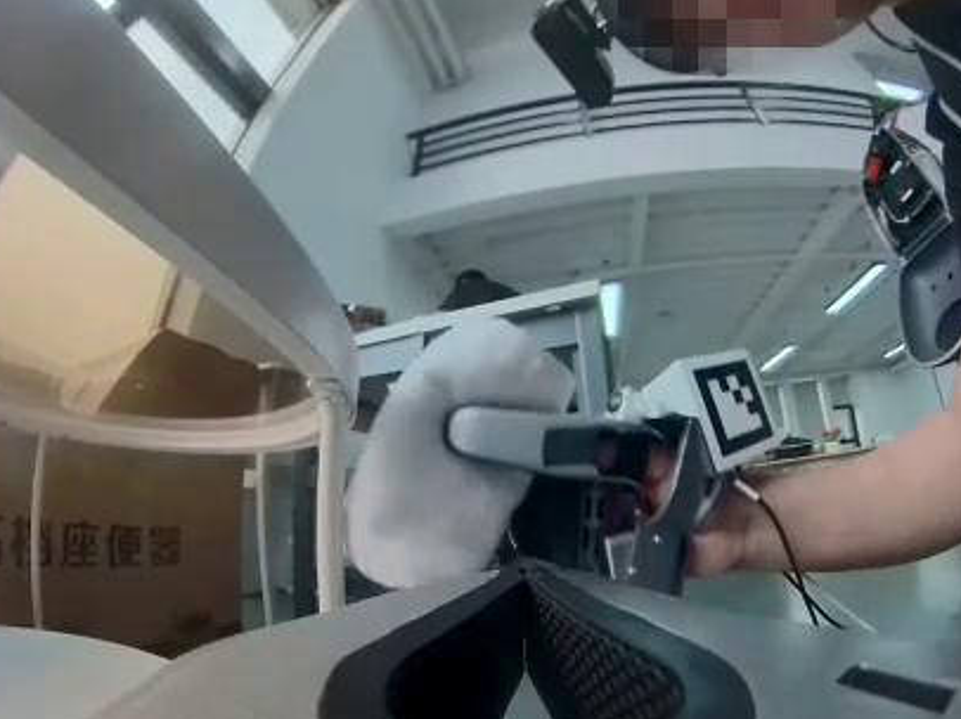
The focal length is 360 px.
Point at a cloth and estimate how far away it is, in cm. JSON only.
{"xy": [429, 516], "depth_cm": 17.6}
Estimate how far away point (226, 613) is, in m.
0.560
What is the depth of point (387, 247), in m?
2.612
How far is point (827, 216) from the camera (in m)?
2.487
